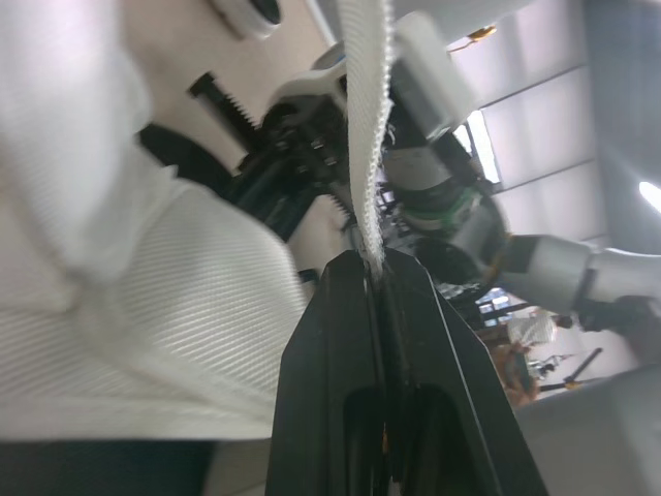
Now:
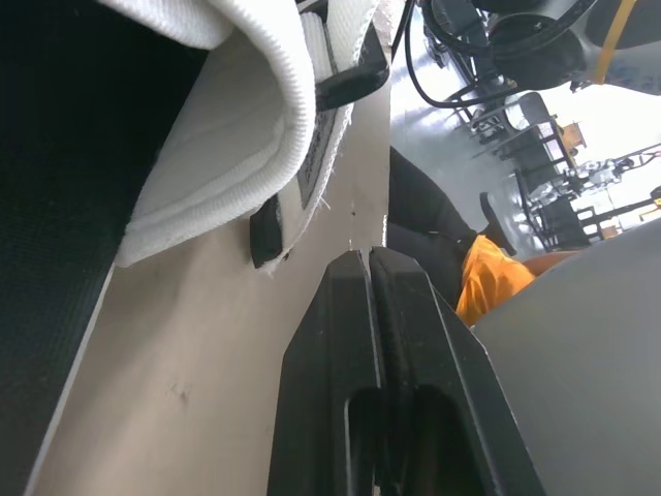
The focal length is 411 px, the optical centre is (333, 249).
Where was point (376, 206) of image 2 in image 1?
hidden
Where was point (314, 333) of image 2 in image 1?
on the gripper
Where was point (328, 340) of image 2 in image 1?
on the gripper
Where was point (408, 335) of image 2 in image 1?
on the gripper
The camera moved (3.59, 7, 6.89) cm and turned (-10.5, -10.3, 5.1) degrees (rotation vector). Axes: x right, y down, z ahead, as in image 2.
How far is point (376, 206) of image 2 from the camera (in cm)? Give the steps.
Match in image 1: hidden, so can't triangulate
Depth ≈ 23.2 cm
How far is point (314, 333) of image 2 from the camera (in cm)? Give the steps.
Match in image 1: it moves with the camera, so can't triangulate
Depth ≈ 6.6 cm
